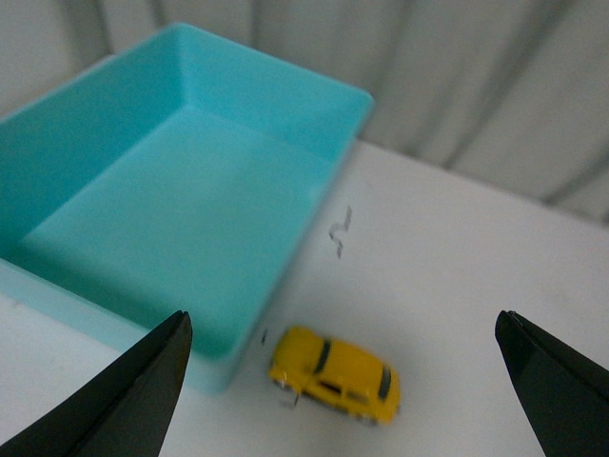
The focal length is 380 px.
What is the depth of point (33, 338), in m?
0.29
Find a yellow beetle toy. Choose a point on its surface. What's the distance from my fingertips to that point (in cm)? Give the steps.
Where the fingertips would meet: at (337, 314), depth ≈ 10.2 cm
Yellow beetle toy: at (334, 376), depth ≈ 27.5 cm
Ahead = object depth - fingertip depth = 27.5 - 10.2 = 17.3 cm
Right of the fingertips ≈ 1.3 cm
Down from the fingertips ≈ 8.2 cm
Straight-line distance = √(ahead² + right² + down²) = √(17.3² + 1.3² + 8.2²) = 19.2 cm
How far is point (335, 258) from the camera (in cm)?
40.7
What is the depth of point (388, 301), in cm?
38.3
